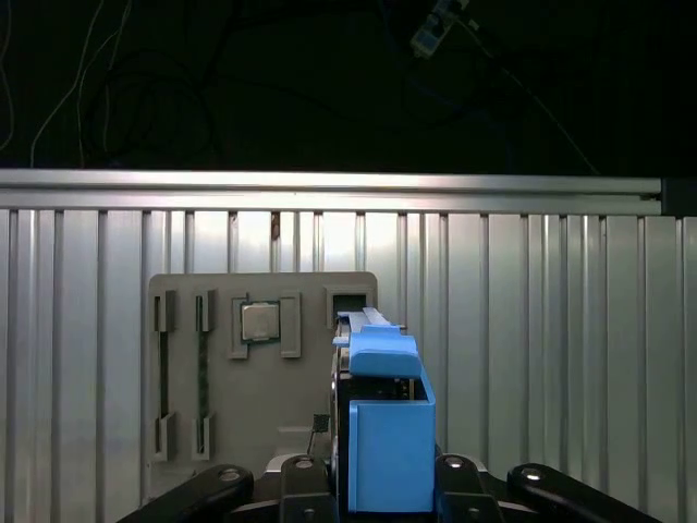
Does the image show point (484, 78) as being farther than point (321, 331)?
Yes

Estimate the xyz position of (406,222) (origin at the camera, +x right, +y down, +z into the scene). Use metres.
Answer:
(0.056, -0.043, 0.415)

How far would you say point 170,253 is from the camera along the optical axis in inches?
15.74

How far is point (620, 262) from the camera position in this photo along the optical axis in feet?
1.40

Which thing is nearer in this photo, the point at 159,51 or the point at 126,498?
the point at 126,498

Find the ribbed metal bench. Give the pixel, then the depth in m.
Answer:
(545,327), 0.421 m

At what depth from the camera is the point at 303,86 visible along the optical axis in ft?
4.08

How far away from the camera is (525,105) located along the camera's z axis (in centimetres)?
129.2

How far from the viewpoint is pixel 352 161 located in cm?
124.7

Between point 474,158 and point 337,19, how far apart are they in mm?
573

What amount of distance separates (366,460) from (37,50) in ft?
5.16

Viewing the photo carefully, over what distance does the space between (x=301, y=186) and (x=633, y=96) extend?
1.36 metres

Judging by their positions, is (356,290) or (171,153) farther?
(171,153)

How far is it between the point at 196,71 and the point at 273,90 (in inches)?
8.95

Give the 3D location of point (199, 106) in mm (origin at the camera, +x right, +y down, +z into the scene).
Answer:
(-426, -461, 1225)

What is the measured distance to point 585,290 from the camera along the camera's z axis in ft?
1.39

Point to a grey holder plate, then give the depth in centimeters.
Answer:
(218,289), 38.9 centimeters

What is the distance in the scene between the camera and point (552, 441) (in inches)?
16.45

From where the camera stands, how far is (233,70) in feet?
4.04
